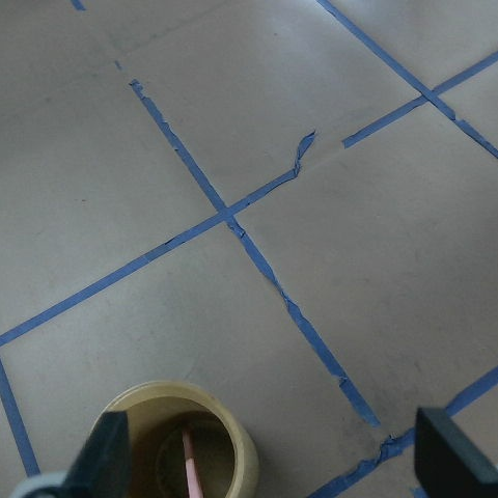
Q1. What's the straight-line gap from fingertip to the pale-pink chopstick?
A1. approx. 14.1cm

